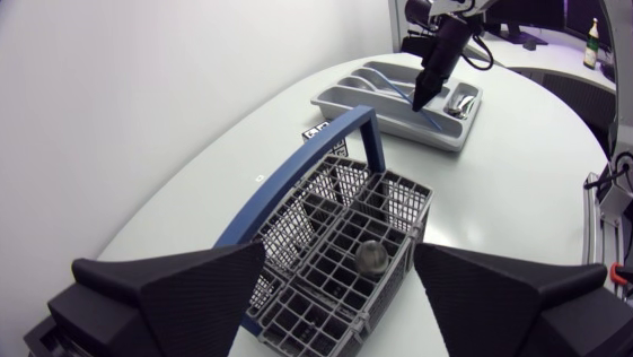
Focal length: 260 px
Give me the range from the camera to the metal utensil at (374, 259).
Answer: I'd estimate 7.8 in.
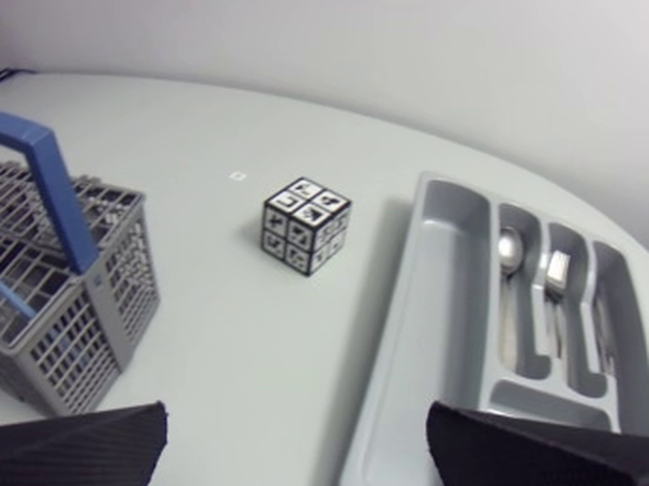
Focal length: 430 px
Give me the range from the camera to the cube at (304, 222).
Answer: I'd estimate 14.6 in.
